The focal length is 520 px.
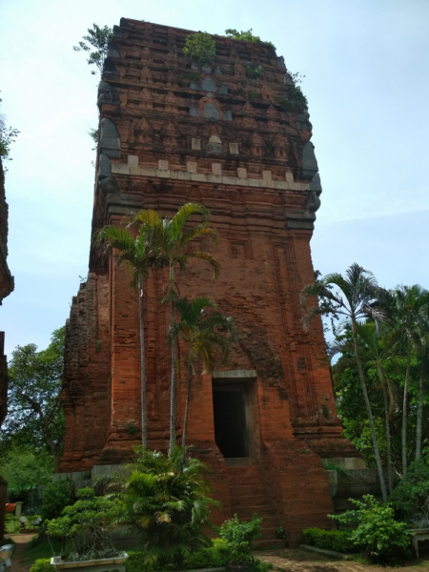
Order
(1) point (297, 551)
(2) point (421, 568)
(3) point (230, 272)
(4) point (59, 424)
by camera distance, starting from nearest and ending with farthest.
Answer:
1. (2) point (421, 568)
2. (1) point (297, 551)
3. (3) point (230, 272)
4. (4) point (59, 424)

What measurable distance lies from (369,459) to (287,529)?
1300cm

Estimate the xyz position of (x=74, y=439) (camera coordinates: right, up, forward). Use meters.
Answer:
(-3.71, -4.09, 13.94)

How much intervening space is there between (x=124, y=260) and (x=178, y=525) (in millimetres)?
6167

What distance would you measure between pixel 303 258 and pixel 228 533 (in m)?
8.73

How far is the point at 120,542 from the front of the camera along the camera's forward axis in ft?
31.9

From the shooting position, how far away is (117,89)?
1602 cm

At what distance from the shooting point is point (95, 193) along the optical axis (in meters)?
16.3

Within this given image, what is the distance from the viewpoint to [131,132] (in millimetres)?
15250

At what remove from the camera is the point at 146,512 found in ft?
26.3

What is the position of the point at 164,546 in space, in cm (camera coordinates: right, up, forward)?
(-77, -403, 810)

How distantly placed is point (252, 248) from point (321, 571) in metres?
8.65

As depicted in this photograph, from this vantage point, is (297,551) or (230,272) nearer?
(297,551)

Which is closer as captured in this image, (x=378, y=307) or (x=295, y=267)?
(x=378, y=307)

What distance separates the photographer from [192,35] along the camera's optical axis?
17984mm

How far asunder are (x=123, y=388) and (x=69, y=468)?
268cm

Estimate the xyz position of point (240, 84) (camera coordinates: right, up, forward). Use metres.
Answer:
(0.89, 6.81, 17.73)

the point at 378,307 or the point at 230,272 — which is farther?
the point at 230,272

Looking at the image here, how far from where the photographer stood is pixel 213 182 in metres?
15.1

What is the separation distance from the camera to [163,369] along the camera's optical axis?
12867mm

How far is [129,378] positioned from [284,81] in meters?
11.9

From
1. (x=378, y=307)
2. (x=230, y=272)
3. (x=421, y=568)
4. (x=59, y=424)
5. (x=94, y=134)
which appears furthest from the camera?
(x=59, y=424)

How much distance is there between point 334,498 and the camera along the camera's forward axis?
11.6 metres
